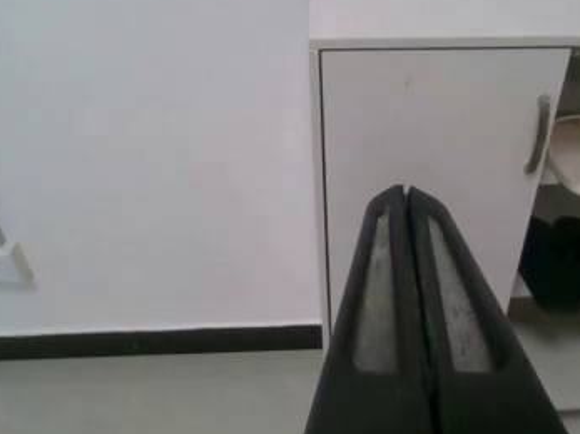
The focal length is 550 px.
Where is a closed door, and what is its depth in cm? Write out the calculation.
Position in the image: (438, 172)
Edges: (324, 187), (538, 184)
Size in the image = √((538 − 324)² + (187 − 184)²) = 214 px
True size ≈ 22.9 cm
Depth = focal length × true size ÷ size in the image = 550 × 22.9 ÷ 214 = 58.9 cm
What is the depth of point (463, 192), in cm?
59.2
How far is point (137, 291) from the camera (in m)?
1.003
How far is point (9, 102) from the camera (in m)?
0.771
